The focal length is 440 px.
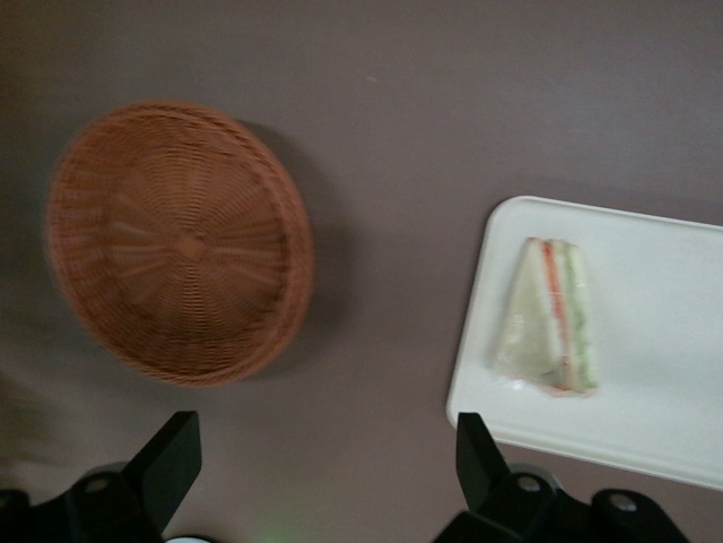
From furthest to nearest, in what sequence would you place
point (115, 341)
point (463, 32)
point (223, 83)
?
1. point (115, 341)
2. point (223, 83)
3. point (463, 32)

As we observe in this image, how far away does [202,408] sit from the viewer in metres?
0.548

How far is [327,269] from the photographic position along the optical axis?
476 mm

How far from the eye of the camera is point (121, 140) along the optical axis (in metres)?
0.442

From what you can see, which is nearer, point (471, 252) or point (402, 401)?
point (471, 252)

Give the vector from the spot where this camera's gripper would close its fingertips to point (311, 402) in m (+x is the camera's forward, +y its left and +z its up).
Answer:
(0.357, 0.051, -0.095)

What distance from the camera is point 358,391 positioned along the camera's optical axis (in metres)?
0.506

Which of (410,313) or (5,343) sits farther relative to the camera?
(5,343)

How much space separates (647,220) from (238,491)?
1.866 ft

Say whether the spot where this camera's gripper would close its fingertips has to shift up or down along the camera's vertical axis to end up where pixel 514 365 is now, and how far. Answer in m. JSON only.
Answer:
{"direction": "down", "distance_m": 0.041}

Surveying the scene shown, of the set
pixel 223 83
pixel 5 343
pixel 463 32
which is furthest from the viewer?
pixel 5 343

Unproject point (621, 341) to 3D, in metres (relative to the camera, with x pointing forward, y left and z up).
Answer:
(0.441, -0.261, -0.064)

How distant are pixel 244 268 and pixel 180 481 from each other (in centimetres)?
35.9

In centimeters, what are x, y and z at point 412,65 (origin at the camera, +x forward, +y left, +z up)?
(41.4, -4.6, 20.1)

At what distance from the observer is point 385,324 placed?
0.481 meters

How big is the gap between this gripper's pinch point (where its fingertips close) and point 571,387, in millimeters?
275

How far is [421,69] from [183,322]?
375mm

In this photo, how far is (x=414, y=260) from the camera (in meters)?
0.459

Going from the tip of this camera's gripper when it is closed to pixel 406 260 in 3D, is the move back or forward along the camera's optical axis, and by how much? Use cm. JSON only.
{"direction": "forward", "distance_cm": 29.7}

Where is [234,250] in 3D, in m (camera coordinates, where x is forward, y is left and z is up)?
(0.473, 0.140, 0.029)

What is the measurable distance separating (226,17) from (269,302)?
0.954ft

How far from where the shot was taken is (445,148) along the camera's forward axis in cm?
42.7

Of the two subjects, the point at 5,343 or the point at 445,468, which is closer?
the point at 445,468

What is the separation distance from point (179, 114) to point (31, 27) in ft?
0.712

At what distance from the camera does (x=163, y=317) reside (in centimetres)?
51.0

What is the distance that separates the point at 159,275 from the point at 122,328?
7.5cm

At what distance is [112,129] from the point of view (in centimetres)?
43.0
